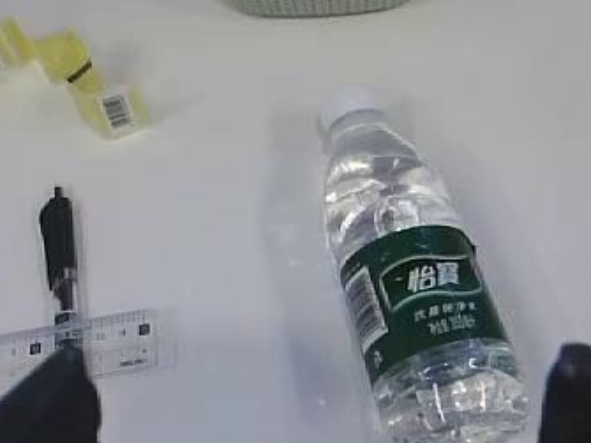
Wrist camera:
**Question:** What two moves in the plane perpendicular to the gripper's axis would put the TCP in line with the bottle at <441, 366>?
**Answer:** It's 52 mm right and 123 mm down.

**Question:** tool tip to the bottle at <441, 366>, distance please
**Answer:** About 217 mm from the bottle at <441, 366>.

